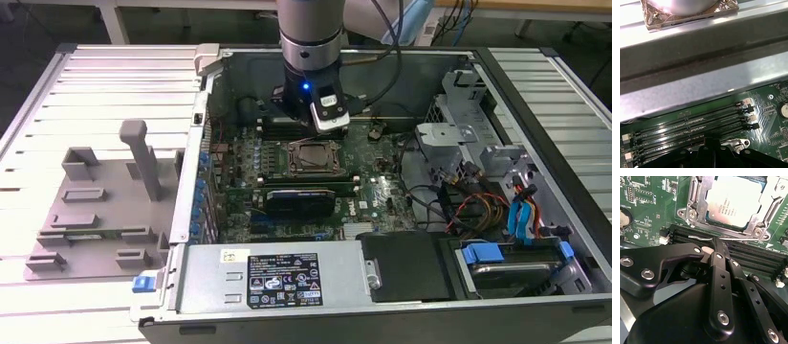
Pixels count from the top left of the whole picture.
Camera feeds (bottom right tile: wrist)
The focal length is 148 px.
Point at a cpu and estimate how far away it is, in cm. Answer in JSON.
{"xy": [734, 200], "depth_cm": 13.3}
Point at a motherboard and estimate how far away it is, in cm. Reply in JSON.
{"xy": [638, 202], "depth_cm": 15.6}
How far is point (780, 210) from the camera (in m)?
0.141
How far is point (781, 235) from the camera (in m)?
0.158
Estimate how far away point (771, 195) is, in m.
0.128
